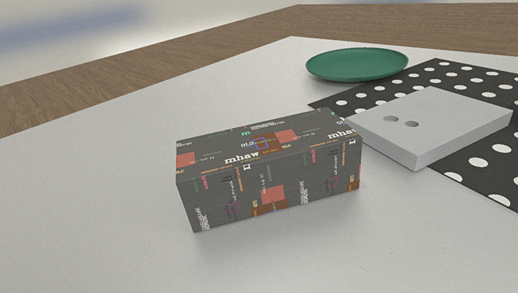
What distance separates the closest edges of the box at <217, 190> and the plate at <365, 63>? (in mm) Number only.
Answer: 201
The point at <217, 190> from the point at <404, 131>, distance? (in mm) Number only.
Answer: 219
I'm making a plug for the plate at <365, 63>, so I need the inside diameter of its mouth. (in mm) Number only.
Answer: 182
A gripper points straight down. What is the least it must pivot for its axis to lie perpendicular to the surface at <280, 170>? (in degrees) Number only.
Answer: 90
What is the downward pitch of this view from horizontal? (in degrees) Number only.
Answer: 32
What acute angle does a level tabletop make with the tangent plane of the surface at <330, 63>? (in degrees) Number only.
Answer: 1
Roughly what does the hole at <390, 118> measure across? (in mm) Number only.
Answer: 17
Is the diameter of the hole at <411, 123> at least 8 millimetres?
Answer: yes
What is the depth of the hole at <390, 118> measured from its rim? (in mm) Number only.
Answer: 7
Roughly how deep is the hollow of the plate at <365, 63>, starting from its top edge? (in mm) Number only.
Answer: 14
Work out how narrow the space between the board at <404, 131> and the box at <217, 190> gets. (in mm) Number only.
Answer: 45
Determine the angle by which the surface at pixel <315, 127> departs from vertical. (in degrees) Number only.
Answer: 90
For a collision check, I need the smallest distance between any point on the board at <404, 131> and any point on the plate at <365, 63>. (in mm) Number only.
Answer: 84
